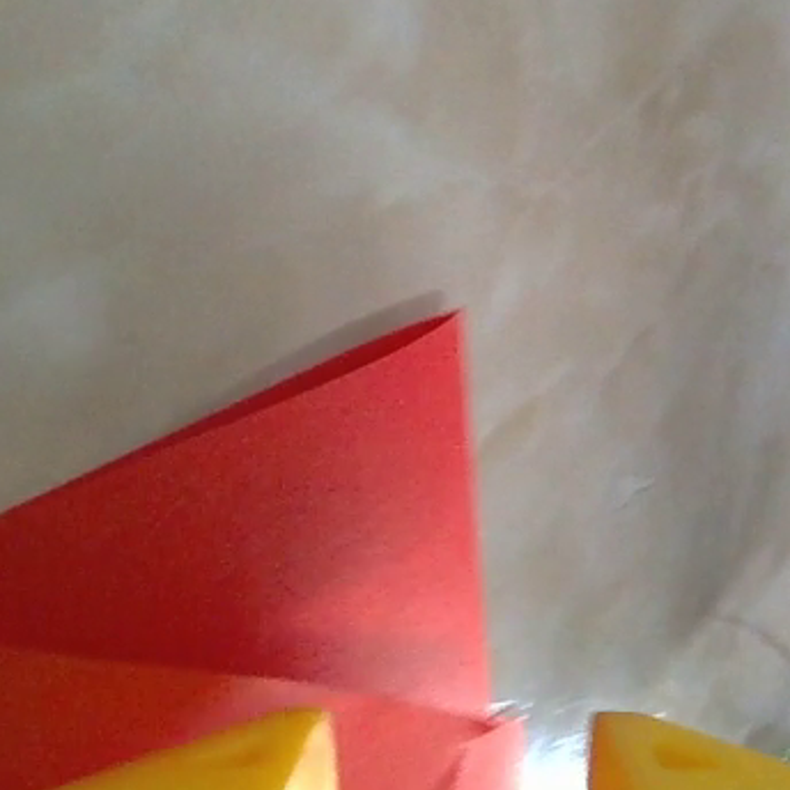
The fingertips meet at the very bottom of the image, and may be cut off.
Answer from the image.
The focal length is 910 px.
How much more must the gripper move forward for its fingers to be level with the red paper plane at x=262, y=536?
about 13 mm

